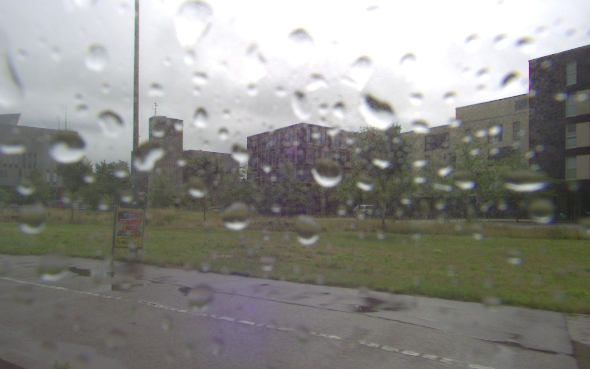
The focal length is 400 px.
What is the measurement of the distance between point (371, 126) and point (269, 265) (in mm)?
14531

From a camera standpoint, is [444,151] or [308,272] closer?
[308,272]

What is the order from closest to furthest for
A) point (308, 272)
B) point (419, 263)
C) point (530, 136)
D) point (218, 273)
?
point (218, 273) → point (308, 272) → point (419, 263) → point (530, 136)

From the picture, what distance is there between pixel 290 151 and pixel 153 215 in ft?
154

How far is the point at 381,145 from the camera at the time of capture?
2080 centimetres

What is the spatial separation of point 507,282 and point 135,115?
28.2 feet

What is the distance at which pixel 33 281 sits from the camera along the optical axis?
6783 mm

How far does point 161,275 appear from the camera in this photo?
7519 millimetres

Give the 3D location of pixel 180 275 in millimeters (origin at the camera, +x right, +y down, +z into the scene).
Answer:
(-2187, 1660, 7478)

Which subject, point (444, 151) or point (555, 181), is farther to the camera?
point (444, 151)

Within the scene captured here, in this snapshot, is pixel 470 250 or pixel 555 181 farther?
pixel 555 181

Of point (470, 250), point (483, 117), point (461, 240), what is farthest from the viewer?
point (483, 117)

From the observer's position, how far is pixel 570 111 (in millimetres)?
41813

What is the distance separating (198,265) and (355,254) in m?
4.74

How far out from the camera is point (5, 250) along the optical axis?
10.9m

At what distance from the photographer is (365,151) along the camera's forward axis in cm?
2066

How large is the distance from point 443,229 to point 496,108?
4673cm

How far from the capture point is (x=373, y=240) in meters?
17.2

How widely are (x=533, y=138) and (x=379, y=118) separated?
30451 millimetres

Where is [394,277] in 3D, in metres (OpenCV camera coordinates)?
(1.83, 1.66, 7.58)

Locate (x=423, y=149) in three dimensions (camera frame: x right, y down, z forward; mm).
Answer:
(19998, -5234, 64955)

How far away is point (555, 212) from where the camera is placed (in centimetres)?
4209

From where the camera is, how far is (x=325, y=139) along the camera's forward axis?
76.4 meters
